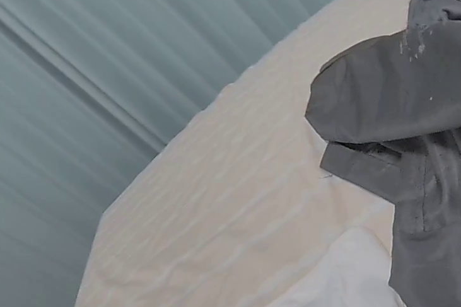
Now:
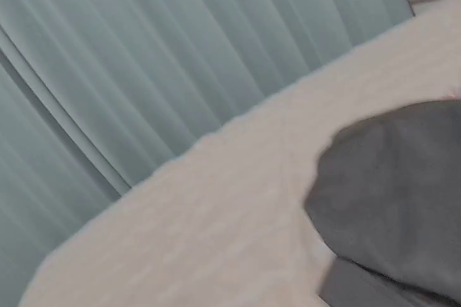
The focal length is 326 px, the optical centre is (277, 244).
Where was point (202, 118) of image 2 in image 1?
[219, 72]
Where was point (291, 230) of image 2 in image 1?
[302, 137]
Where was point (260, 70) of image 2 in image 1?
[265, 22]
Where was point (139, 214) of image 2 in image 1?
[184, 156]
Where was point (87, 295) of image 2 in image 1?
[156, 220]
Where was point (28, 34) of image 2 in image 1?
[50, 25]
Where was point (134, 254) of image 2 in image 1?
[189, 183]
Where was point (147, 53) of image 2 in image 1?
[161, 22]
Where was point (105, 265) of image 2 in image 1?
[165, 198]
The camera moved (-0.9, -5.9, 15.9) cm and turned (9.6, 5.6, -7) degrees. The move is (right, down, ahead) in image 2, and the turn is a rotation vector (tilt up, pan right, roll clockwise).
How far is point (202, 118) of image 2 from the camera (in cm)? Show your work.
Same point in image 1: (219, 72)
Lens distortion: too large to triangulate
Estimated depth ≈ 108.0 cm
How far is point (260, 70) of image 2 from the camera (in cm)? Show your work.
Same point in image 1: (265, 22)
Lens distortion: too large to triangulate
Estimated depth ≈ 105.4 cm
